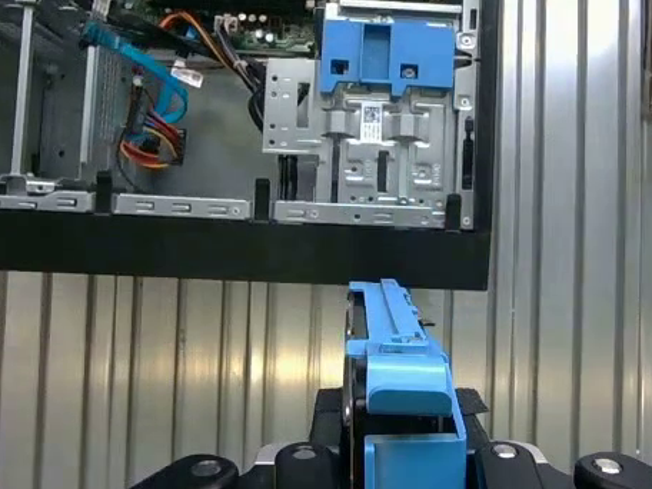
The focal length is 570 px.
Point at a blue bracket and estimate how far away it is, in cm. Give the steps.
Position in the image: (403, 55)
Opposite edges: (322, 57), (454, 59)
Size in the image = sqrt((454 - 322)^2 + (59 - 57)^2) = 132 px
Real size: about 8.0 cm
Depth = focal length * real size / size in the image = 570 * 8.0 / 132 = 34.5 cm
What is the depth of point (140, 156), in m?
0.406
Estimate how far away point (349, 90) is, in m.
0.352
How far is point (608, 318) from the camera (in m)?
0.519
